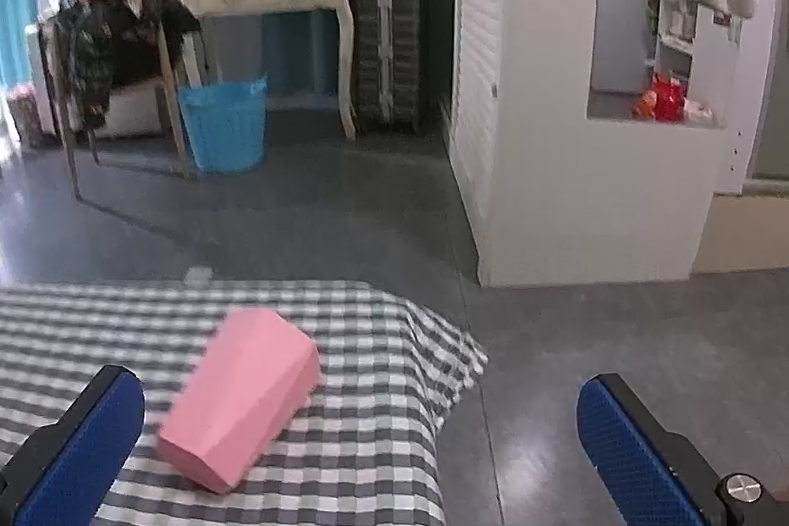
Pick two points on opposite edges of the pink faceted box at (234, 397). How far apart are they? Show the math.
Real size ≈ 5.7 cm
Edges: (193, 368), (281, 430)
Size in pixels = √((281 − 193)² + (430 − 368)²) = 108 px
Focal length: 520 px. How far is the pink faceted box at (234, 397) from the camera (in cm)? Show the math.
Distance = focal length × real size ÷ size in pixels = 520 × 5.7 ÷ 108 = 27.4 cm
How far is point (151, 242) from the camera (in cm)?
148.1
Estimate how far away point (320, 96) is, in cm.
251.9
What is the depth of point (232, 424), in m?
0.243
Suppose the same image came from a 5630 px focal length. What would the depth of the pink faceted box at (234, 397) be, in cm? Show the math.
Distance = focal length × real size ÷ size in pixels = 5630 × 5.7 ÷ 108 = 297.1 cm
